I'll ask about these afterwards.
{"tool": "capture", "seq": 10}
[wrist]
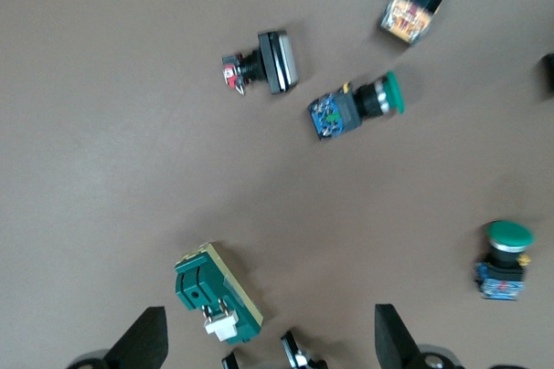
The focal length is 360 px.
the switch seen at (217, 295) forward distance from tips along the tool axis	0.206 meters
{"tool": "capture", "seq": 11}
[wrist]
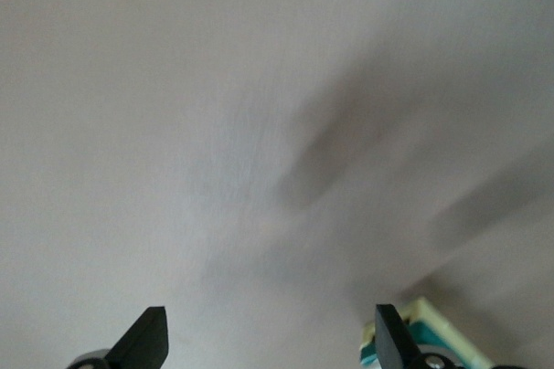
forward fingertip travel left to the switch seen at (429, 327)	0.012 meters
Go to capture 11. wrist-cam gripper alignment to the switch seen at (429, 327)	0.079 meters to the right, 0.016 meters down
